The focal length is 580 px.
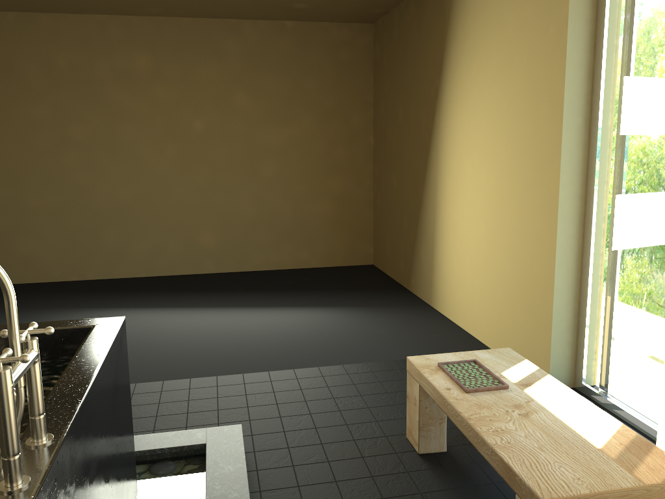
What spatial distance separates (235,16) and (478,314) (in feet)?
12.7

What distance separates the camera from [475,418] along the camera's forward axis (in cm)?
204

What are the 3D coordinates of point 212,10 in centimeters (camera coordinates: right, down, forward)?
(-116, -221, 553)

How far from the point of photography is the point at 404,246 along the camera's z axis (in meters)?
5.53

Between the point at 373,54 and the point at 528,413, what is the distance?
498 cm

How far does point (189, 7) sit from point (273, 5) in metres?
0.79

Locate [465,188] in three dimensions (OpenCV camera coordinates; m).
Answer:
(0.96, -0.38, 4.15)

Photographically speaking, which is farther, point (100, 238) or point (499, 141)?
point (100, 238)

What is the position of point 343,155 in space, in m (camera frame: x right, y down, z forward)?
(0.13, -0.94, 6.39)

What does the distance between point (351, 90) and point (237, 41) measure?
51.3 inches

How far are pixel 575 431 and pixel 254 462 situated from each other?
1328mm

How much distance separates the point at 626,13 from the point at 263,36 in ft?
13.3

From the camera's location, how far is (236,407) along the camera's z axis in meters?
3.05

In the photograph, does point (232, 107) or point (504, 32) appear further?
point (232, 107)

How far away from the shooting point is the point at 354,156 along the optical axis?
6419mm

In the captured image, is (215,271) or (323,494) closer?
(323,494)

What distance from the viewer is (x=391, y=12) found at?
5.60 metres

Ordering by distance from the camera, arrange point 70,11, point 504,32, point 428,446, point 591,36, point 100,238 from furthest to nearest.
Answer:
1. point 100,238
2. point 70,11
3. point 504,32
4. point 591,36
5. point 428,446

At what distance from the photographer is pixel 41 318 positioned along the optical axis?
4.70 metres

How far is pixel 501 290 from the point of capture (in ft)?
12.1

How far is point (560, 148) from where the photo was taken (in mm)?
3005

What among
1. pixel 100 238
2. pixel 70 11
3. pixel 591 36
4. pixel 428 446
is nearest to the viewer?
pixel 428 446

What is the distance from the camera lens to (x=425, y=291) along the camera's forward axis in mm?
5053
